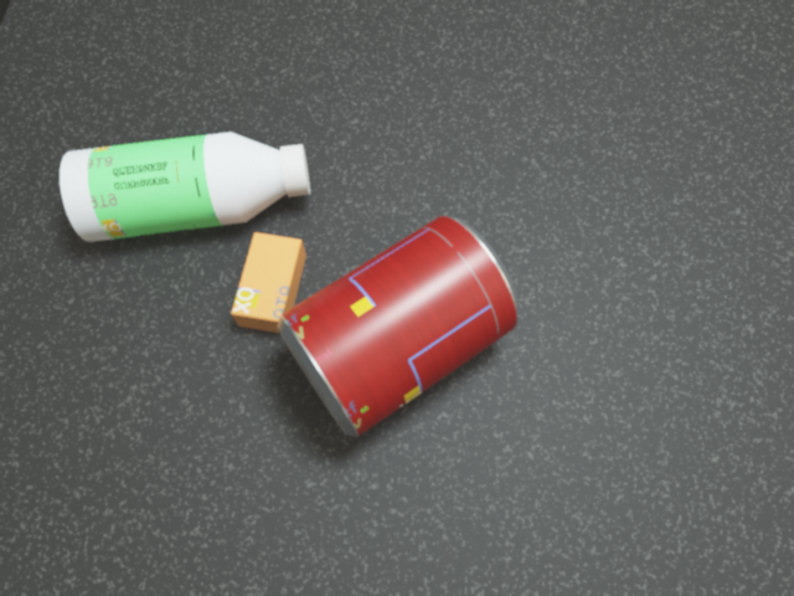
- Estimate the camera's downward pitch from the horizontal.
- Approx. 68°
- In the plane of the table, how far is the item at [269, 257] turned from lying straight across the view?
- Approx. 80°
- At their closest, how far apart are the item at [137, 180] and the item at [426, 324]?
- Approx. 2.6 inches
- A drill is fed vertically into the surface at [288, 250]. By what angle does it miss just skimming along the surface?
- Approx. 90°
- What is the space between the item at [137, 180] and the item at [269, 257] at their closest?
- Approx. 0.4 inches
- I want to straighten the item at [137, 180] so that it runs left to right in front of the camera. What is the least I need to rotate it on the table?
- Approx. 8°
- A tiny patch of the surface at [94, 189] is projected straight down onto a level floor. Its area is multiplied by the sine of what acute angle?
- Approx. 63°
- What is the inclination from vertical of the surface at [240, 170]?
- Approx. 54°
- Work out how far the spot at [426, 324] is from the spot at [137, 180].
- Approx. 7.3 inches
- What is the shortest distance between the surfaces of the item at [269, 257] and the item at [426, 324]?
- Approx. 0.3 inches
